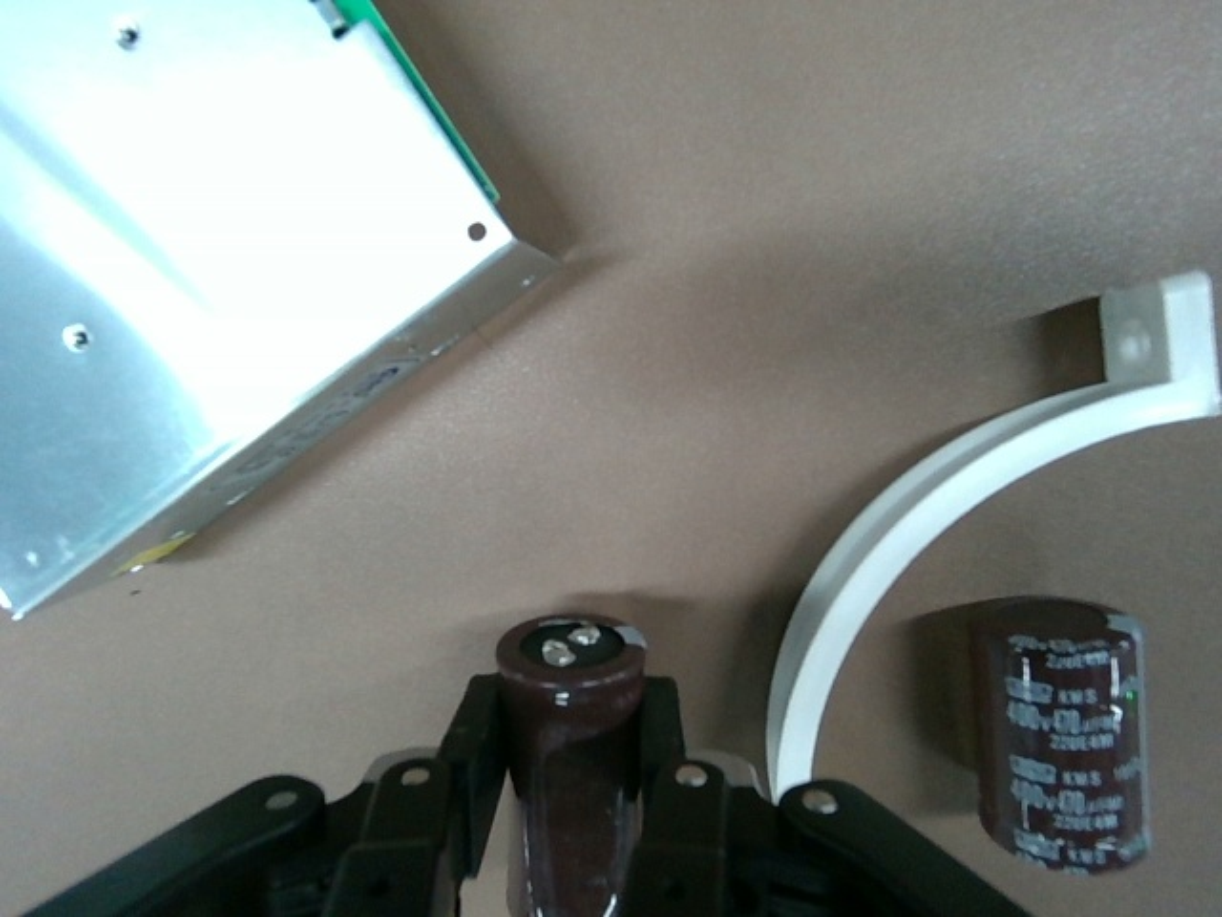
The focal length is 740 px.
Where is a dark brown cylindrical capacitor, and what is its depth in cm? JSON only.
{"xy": [1058, 677], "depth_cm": 13.6}
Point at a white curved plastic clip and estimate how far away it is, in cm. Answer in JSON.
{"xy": [1159, 352], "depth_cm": 13.1}
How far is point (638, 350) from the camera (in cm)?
16.3
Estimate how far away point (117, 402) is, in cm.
13.8
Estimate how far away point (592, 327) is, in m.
0.163
